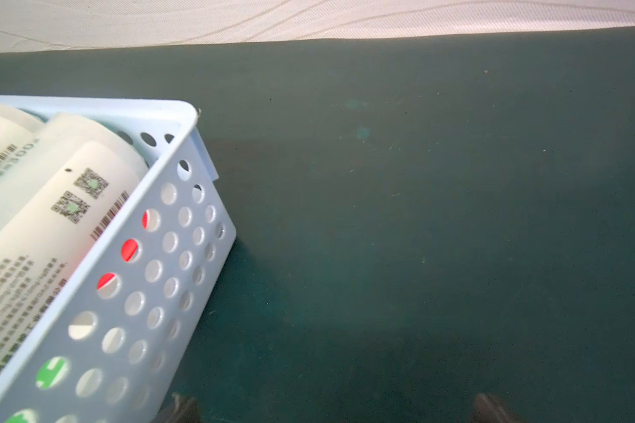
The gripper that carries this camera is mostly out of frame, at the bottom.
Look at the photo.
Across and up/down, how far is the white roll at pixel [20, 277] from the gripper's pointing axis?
Left by 13.2 cm and up by 2.6 cm
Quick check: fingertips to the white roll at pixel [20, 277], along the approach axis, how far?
Approx. 4.1 cm
